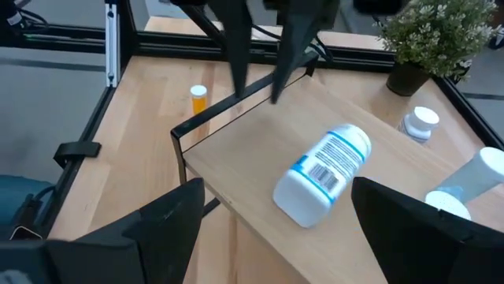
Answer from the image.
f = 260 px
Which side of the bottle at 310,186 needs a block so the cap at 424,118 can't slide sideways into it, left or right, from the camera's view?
Right.

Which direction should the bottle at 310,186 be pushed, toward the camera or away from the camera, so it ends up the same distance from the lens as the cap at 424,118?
Away from the camera.

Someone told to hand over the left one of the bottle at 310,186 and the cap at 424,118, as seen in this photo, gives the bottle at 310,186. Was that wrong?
No.

